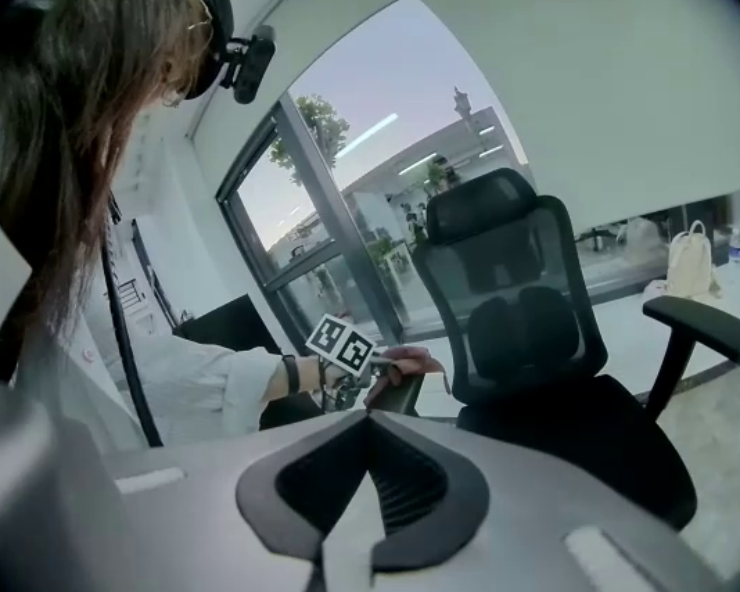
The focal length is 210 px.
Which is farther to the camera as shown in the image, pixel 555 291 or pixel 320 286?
pixel 320 286

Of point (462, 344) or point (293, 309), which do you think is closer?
point (462, 344)

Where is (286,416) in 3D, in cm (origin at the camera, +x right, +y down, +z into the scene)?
(-43.2, 61.1, 93.0)

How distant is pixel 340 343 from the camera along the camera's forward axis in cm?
32.9

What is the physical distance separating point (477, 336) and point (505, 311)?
0.367ft

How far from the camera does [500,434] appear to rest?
15.58 inches

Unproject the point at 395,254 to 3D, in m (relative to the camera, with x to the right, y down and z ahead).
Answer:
(0.138, -0.226, 1.116)

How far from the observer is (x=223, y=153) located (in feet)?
3.791

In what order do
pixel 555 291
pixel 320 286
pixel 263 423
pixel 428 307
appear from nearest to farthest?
1. pixel 555 291
2. pixel 263 423
3. pixel 428 307
4. pixel 320 286

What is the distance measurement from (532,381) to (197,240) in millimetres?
2058

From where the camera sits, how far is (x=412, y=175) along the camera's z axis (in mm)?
888

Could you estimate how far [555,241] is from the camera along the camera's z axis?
19.28 inches

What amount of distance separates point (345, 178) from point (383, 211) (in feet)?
0.898

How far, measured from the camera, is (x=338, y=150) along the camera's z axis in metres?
0.973

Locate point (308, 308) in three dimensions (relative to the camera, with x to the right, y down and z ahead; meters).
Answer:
(-0.517, 0.102, 1.710)

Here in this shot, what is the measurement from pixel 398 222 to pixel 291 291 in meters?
1.098

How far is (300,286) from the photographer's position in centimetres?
163.2

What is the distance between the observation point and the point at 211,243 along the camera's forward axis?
1.345 metres

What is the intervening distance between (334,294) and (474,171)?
112.4 centimetres

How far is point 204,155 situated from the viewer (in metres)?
1.251

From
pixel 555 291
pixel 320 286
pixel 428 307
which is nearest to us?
pixel 555 291

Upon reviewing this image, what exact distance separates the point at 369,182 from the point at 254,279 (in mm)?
1168

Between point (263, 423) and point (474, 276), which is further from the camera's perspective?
point (263, 423)
